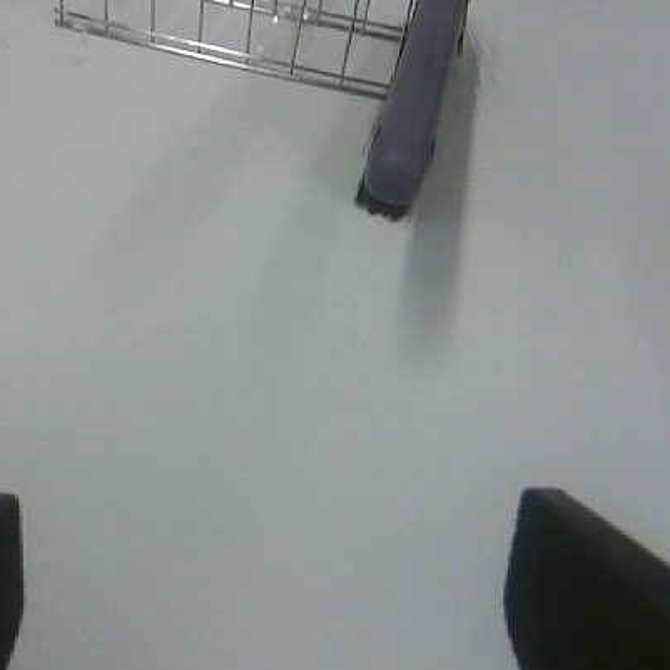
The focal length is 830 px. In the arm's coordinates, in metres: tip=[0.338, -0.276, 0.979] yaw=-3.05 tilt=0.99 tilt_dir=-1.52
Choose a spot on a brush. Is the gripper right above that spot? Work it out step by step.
Brush: pixel (415, 96)
Going straight down, the gripper lands: below the image
Offset right in the image ≈ 0.094 m
Offset up in the image ≈ 0.305 m
Image right, in the arm's axes = (cos(yaw), sin(yaw)) = (cos(-3.05), sin(-3.05)) = (-0.996, -0.091)
Image up, in the arm's axes = (-sin(yaw), cos(yaw)) = (0.091, -0.996)
Move = offset right × image right + offset up × image up = 0.094 × (-0.996, -0.091) + 0.305 × (0.091, -0.996) = (-0.066, -0.312) m
Target = tip + move = (0.338, -0.276) + (-0.066, -0.312) = (0.272, -0.588) m
Length of the move = √((-0.066)² + (-0.312)²) = 0.319 m
Lined up (within 0.02 m)? 0.319 ≥ 0.02, so no
